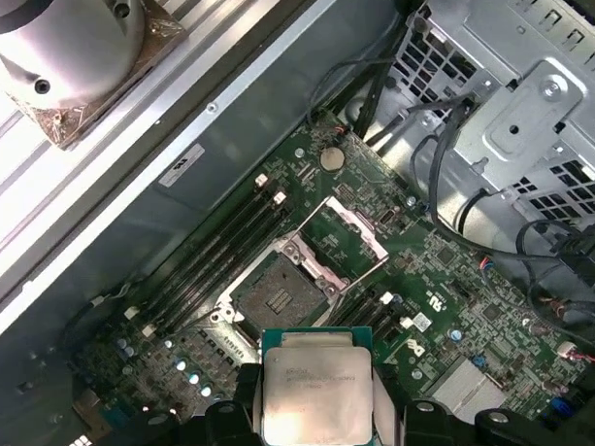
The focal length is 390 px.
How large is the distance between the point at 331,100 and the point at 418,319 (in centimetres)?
20.0

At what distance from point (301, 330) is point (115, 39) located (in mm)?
298

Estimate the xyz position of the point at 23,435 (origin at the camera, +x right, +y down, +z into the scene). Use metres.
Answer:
(-0.158, 0.123, 0.217)

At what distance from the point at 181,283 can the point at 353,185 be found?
6.45 inches

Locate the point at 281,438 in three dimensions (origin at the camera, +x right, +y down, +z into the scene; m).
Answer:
(-0.006, 0.085, 0.149)

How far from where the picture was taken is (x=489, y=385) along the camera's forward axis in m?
0.30

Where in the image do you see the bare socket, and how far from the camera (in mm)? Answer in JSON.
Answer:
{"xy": [276, 296], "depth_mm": 312}

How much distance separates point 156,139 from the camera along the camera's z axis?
0.571ft

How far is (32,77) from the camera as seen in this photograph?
315 mm

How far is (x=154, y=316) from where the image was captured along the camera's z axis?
31.0 cm

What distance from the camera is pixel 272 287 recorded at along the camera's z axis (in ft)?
1.03

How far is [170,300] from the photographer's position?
314 millimetres

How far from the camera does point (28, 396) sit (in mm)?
227

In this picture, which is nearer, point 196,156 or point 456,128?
point 196,156

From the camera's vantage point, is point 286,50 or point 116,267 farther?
point 116,267

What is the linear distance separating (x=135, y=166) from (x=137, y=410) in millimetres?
229

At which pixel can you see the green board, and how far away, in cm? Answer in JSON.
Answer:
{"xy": [444, 285], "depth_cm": 31.4}

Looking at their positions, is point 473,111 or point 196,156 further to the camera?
point 473,111

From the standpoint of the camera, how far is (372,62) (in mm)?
312
